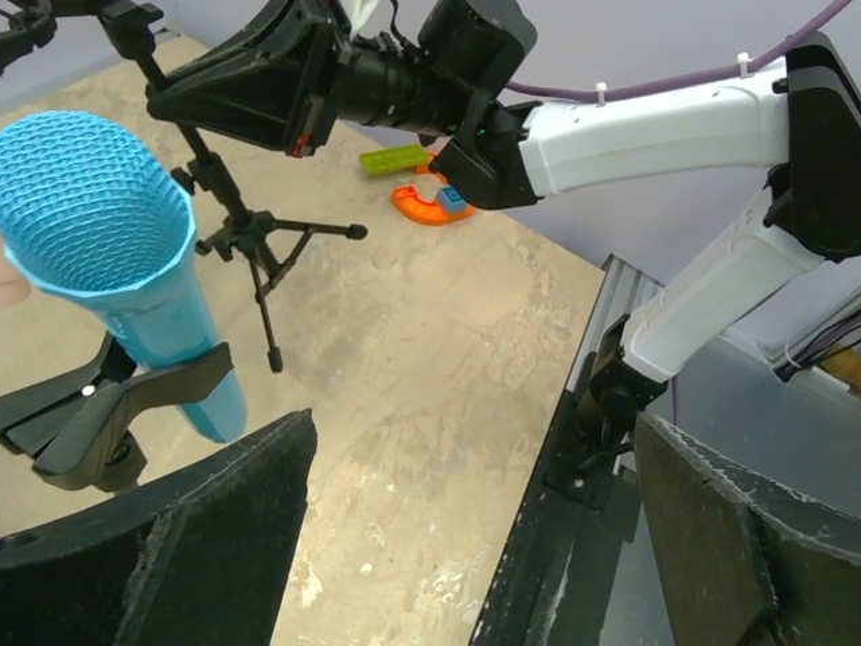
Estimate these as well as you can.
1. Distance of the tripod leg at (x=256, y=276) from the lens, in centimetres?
The z-distance from the camera to the tripod leg at (x=256, y=276) is 48.4 cm.
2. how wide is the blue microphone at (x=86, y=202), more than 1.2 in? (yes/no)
yes
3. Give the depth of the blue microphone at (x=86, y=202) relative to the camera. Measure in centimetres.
The blue microphone at (x=86, y=202) is at a depth of 14.6 cm.
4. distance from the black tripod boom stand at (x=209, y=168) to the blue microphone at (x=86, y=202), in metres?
In the real scene, the black tripod boom stand at (x=209, y=168) and the blue microphone at (x=86, y=202) are separated by 0.293 m, point to point.
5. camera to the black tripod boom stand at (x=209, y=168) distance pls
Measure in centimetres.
The black tripod boom stand at (x=209, y=168) appears at a camera distance of 40.8 cm.
